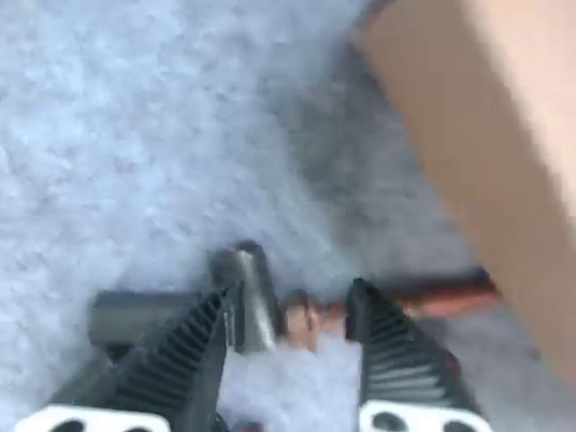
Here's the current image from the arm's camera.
Prompt: what is distance of the copper bolt at (309, 320) to the camera
Give it in cm. Answer in JSON.
Response: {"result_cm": 14.0}

Prompt: depth of the spot at (265, 373)
Give it in cm. Answer in JSON.
Response: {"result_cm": 15.0}

Prompt: Find the distance between the spot at (199, 355) and the camera. Give it in cm. Answer in JSON.
Response: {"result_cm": 9.4}

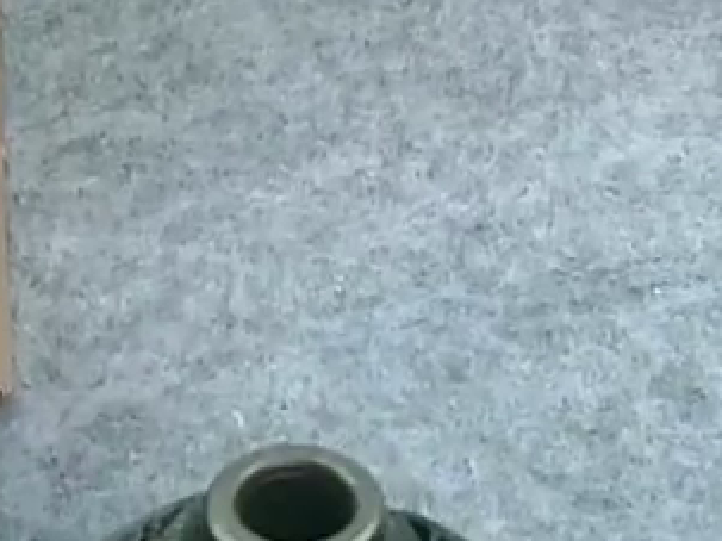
Prompt: what is distance of the spot at (48, 244) to the camera
Give it in cm. Answer in JSON.
Response: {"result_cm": 23.2}

Prompt: depth of the spot at (44, 29)
Give it in cm. Answer in JSON.
Response: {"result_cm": 26.8}

Prompt: Find the distance between the spot at (5, 368) and the camera. Give it in cm. Answer in JSON.
Response: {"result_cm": 21.5}

